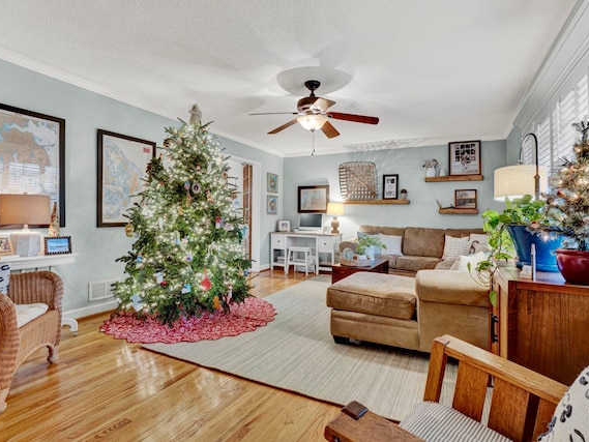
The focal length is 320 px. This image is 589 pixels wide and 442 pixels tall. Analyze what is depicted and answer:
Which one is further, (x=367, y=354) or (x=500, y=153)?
(x=500, y=153)

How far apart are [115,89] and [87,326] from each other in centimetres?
252

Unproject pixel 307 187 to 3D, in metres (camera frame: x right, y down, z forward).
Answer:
(0.29, -0.70, 6.88)

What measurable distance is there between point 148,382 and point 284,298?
2315mm

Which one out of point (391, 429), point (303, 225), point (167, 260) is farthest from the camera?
point (303, 225)

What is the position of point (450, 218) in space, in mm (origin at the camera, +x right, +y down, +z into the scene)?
(2746, -36, 5705)

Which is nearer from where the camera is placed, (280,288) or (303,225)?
(280,288)

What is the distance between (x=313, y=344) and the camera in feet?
9.26

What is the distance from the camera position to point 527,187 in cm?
218

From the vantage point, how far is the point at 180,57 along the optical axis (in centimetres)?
282

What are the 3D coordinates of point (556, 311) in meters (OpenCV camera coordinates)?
(0.99, 0.34, 1.22)

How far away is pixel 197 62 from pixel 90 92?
1.41 m

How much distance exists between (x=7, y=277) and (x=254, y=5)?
2.48 meters

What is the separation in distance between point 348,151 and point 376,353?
14.9 feet

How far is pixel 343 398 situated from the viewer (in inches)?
78.3

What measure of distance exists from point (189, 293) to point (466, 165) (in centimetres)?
491

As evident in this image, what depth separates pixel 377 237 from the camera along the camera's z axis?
5296mm

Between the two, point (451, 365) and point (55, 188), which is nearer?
point (451, 365)

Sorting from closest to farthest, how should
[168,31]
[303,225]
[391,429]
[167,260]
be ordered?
[391,429] < [168,31] < [167,260] < [303,225]

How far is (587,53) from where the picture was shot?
225 cm

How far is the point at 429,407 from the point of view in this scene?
114cm

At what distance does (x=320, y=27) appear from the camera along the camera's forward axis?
235 cm

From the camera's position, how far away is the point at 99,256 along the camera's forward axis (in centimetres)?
358
